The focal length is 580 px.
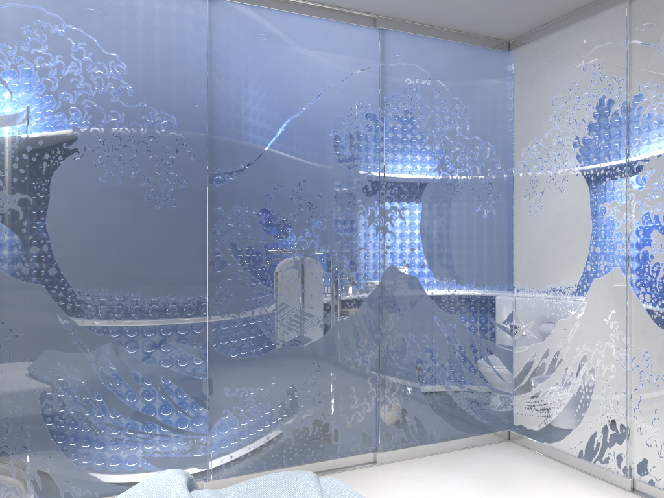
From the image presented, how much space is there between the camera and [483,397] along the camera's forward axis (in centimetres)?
387

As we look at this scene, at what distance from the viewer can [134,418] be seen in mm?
2955

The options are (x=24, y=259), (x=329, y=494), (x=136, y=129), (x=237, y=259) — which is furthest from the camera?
(x=237, y=259)

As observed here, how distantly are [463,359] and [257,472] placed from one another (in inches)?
59.4

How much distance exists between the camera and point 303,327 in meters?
3.33

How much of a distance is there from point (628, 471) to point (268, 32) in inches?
124

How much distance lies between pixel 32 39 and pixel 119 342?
153 centimetres

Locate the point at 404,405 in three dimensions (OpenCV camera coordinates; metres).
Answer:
(0.46, 0.98, 3.60)

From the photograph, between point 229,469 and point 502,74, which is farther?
point 502,74

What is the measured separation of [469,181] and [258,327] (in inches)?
67.0

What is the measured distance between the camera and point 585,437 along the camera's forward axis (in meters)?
3.39

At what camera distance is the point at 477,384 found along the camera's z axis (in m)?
3.85

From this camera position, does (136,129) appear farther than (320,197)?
No

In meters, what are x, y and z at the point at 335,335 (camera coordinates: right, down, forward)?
(0.02, 0.51, 3.42)

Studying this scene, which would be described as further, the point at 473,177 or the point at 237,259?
the point at 473,177

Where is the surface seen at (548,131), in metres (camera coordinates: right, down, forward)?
(1.37, -0.74, 3.65)

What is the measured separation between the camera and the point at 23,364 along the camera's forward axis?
108 inches

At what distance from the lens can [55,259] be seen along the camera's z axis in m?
2.80

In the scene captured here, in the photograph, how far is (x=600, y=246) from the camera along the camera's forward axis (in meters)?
3.30

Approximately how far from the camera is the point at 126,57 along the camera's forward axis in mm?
2939

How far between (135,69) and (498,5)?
209 centimetres

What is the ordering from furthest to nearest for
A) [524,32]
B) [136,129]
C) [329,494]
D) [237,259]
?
[524,32] → [237,259] → [136,129] → [329,494]

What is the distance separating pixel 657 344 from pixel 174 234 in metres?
2.60
